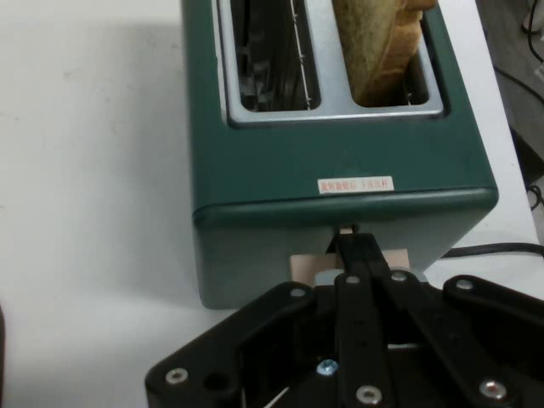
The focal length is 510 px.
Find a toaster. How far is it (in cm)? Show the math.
Pixel: (295, 163)
Opposite edges: (191, 154), (481, 140)
Size in the image = √((481 − 191)² + (154 − 140)²) = 290 px
Physical size ≈ 12.0 cm
Depth = focal length × physical size / size in the image = 510 × 12.0 / 290 = 21.1 cm
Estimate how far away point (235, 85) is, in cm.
21.5
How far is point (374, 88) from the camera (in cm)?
25.1
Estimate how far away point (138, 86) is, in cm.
40.3
